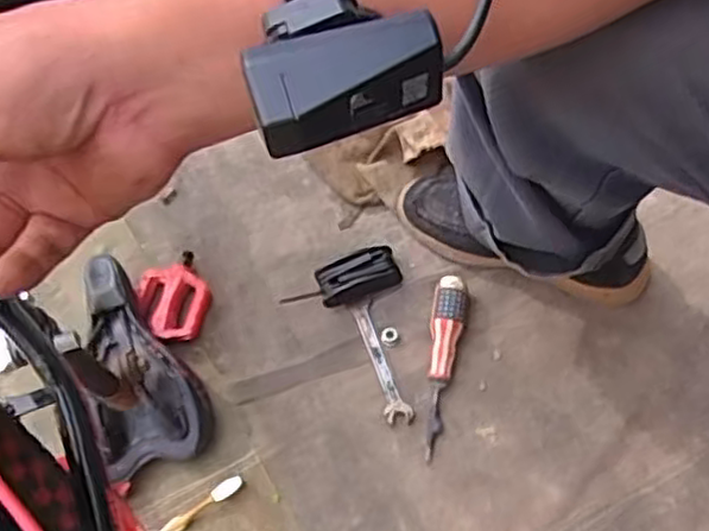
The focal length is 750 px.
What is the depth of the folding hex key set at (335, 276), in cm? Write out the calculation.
Opposite edges: (281, 303), (394, 253)
Actual size across the line of sight: about 13.1 cm
Size in the image = sqrt((394 - 281)^2 + (303 - 253)^2) = 124 px
Distance from the camera = focal length * actual size / size in the image = 750 * 13.1 / 124 = 79.2 cm
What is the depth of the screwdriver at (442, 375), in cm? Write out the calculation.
Opposite edges: (455, 275), (428, 462)
Actual size across the line of sight: about 19.2 cm
Size in the image = sqrt((455 - 428)^2 + (462 - 275)^2) = 189 px
Distance from the camera = focal length * actual size / size in the image = 750 * 19.2 / 189 = 76.2 cm
